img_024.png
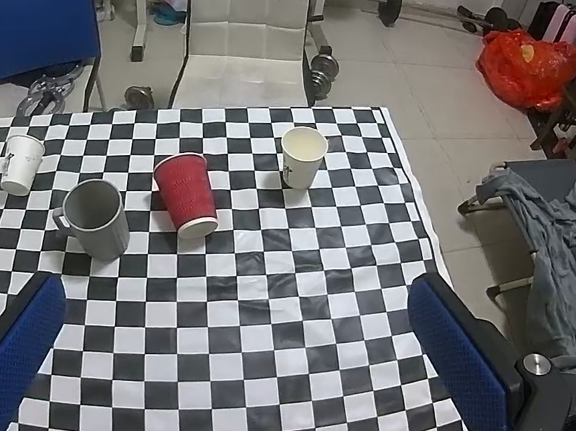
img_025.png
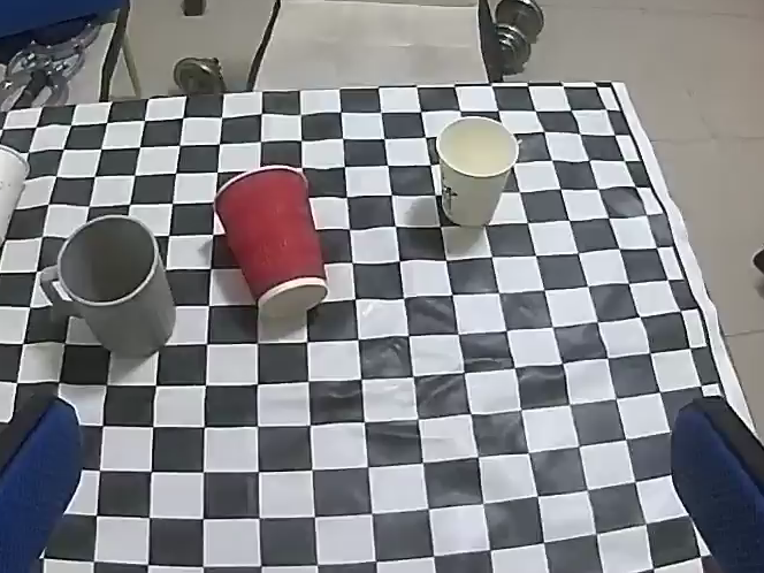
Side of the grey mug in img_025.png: left.
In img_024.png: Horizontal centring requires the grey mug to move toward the right.
